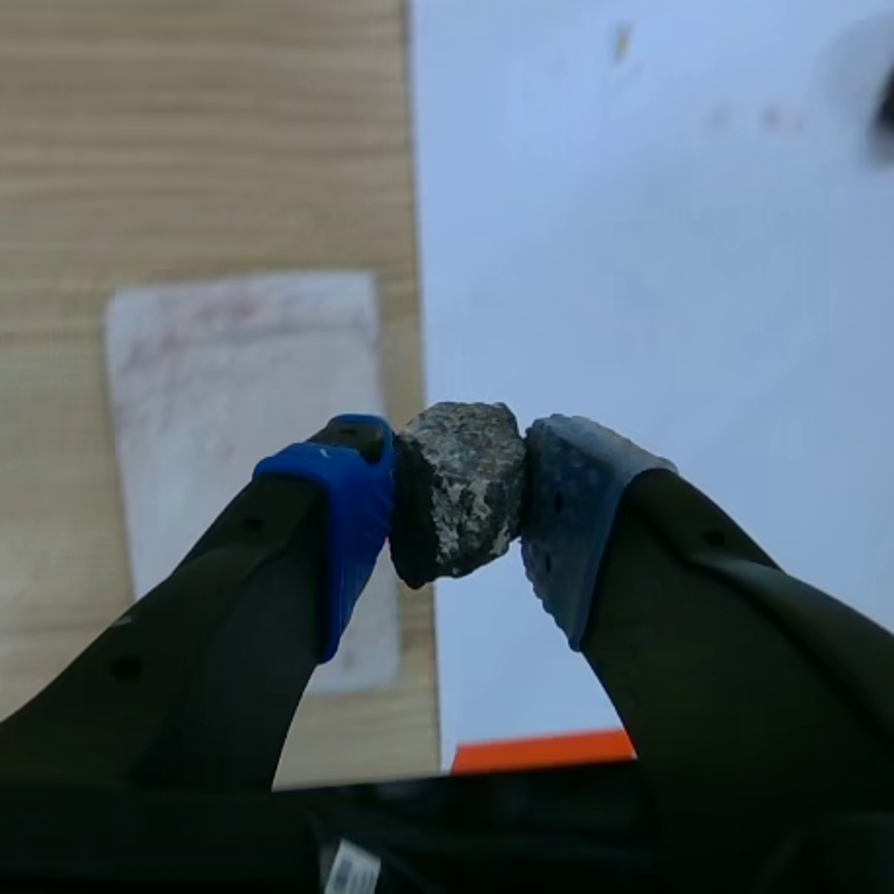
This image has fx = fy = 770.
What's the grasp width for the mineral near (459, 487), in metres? 0.023
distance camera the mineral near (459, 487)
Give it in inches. 5.2
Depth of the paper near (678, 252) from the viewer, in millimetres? 190
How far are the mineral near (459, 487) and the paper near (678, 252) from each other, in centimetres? 10.0
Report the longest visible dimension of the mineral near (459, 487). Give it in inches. 1.3
